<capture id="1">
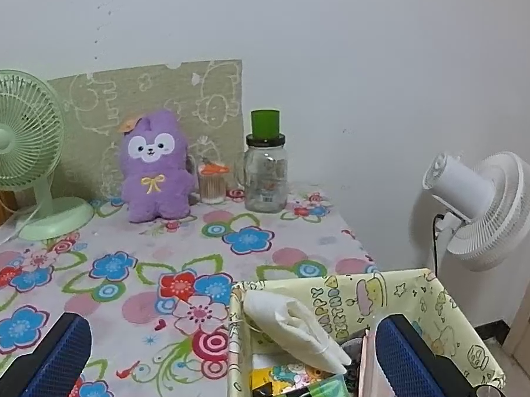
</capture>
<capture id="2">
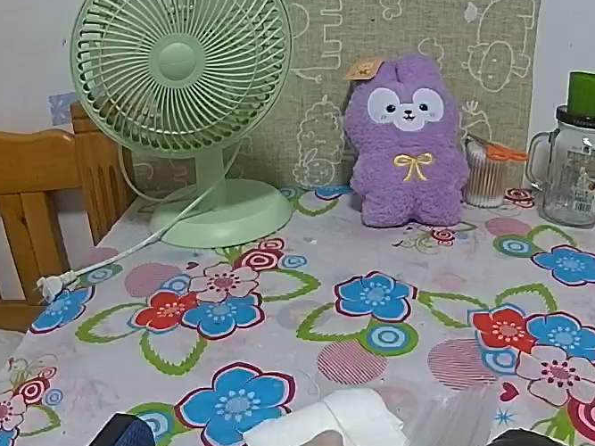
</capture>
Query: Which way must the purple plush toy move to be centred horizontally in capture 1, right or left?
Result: Right
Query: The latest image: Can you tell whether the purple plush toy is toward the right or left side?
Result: Right
